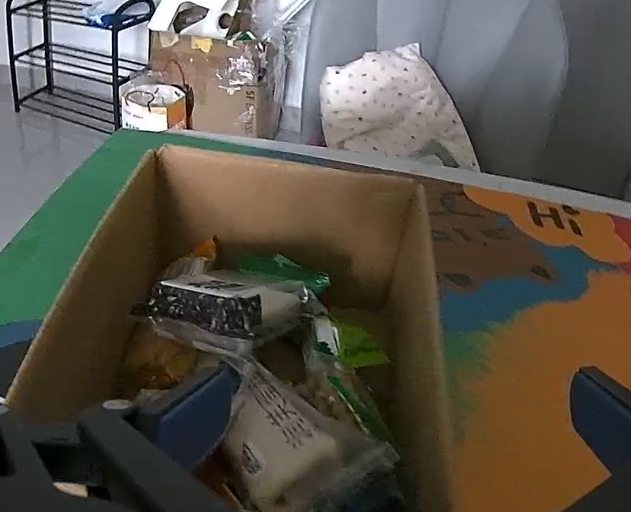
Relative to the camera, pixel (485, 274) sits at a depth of 0.43 m.
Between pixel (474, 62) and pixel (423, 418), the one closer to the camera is pixel (423, 418).
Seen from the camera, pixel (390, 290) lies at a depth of 0.35 m.
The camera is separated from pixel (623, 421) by 0.11 m.
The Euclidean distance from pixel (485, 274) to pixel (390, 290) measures 0.12 m.
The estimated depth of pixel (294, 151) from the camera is 0.56 m.
